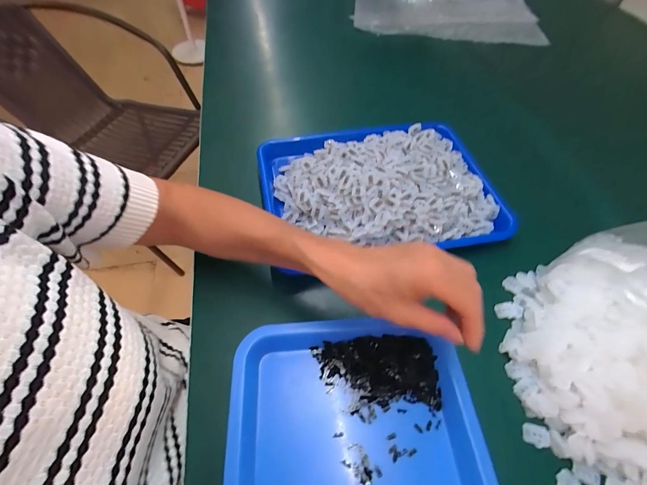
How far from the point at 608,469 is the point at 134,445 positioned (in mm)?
404

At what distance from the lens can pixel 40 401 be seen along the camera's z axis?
0.584ft

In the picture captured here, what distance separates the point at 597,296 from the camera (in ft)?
1.012

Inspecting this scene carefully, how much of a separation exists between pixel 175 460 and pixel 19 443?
15.1 centimetres

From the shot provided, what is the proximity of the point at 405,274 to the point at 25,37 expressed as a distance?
1.332 m

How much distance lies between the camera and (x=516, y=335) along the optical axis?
0.337 meters

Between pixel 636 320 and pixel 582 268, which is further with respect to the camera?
pixel 582 268

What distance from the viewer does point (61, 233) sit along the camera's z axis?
9.17 inches

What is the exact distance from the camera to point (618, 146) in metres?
1.125

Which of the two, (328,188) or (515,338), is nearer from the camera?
(515,338)

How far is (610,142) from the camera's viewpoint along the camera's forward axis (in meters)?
1.130

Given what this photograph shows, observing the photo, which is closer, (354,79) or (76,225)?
(76,225)

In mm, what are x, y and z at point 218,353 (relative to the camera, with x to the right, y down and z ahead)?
(-123, 130, 359)

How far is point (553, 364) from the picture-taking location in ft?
0.992

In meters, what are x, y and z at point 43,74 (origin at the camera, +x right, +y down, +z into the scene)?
(-0.879, -0.527, 0.950)

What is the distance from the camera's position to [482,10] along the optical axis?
789mm

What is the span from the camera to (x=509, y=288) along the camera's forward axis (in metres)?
0.384

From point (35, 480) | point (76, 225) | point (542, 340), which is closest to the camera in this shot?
point (35, 480)

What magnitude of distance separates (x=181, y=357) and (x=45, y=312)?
0.205 meters

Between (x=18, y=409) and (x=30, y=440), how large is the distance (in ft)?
0.062

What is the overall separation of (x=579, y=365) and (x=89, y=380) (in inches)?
16.11

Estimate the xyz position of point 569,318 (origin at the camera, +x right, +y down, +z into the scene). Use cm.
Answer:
(25.3, 7.8, 31.5)

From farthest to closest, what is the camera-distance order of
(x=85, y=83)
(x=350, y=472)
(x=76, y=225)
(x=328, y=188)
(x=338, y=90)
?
(x=338, y=90), (x=85, y=83), (x=328, y=188), (x=350, y=472), (x=76, y=225)
